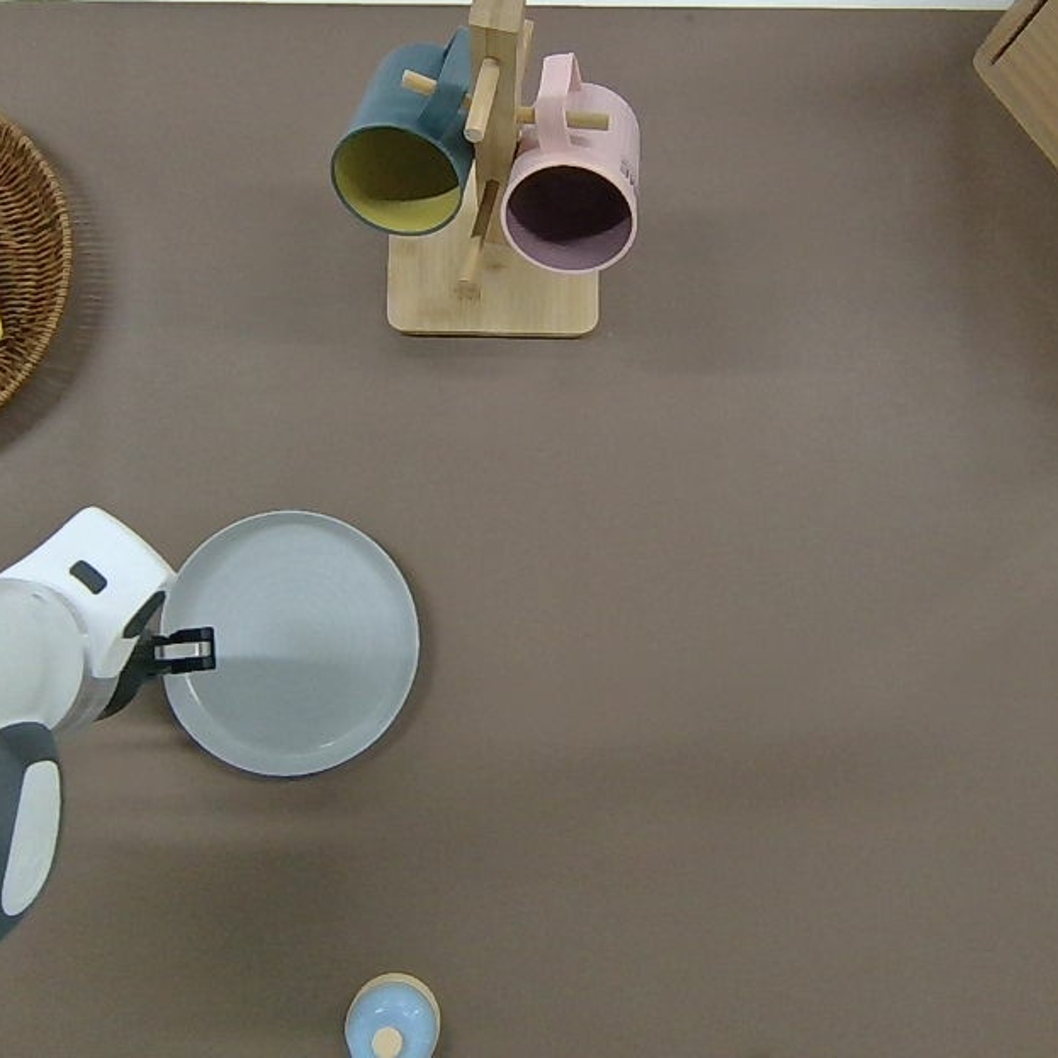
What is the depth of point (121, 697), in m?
0.69
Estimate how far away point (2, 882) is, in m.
0.52
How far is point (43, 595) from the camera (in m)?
0.61
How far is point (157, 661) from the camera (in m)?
0.72
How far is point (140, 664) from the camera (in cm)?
69.9
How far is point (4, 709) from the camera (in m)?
0.54
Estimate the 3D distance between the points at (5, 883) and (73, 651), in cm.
11.8
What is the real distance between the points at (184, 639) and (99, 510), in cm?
13.5
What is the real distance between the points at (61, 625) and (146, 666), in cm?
11.3
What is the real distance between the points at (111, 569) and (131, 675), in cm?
8.4
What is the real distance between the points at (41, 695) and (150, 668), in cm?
13.3
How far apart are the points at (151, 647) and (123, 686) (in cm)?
3.8
